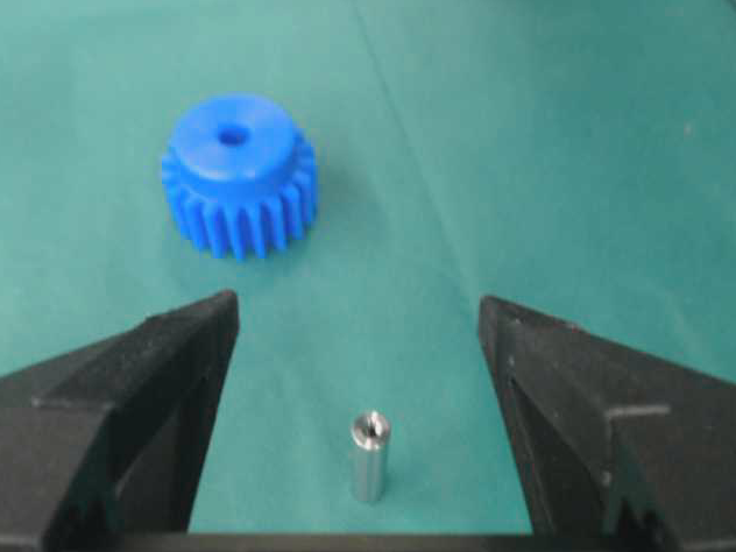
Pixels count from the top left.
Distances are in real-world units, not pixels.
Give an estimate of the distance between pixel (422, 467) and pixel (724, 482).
I'd say 192 mm.
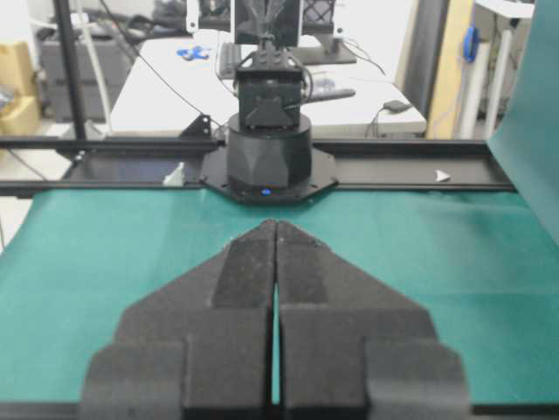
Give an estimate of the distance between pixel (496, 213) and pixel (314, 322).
I'd say 754 mm.
